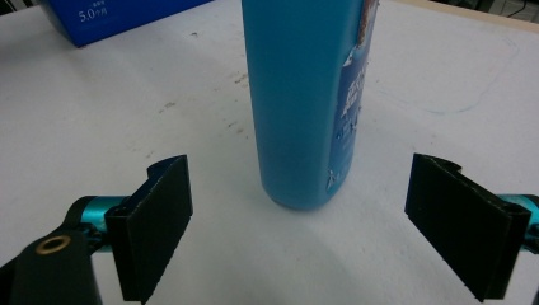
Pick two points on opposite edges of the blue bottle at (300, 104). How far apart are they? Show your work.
Real size ≈ 5.0 cm
Edges: (252, 104), (359, 104)
Size in the image = 359 − 252 = 107 px
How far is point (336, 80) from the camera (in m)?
0.102
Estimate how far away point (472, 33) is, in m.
0.302
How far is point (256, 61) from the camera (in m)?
0.105
